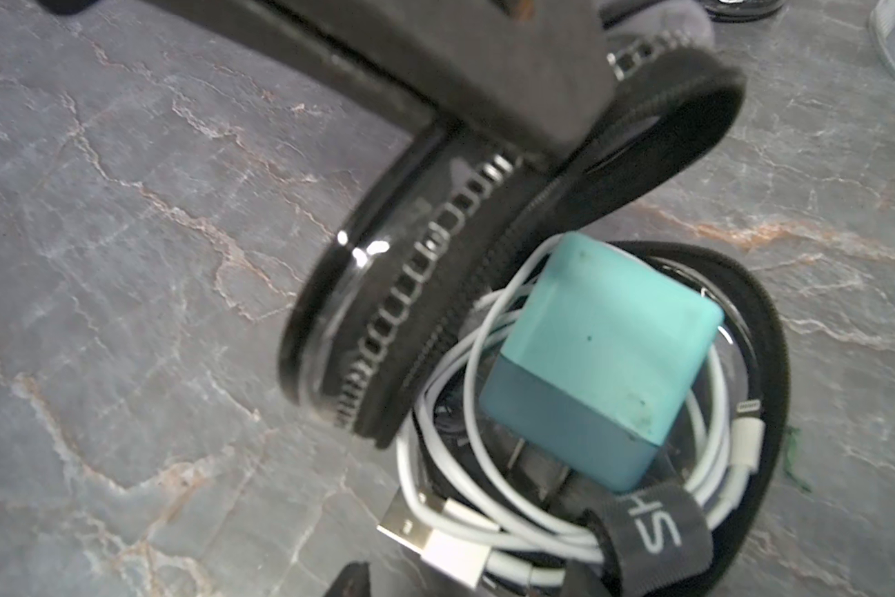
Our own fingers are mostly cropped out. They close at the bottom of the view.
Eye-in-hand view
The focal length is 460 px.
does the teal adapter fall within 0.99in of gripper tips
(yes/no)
No

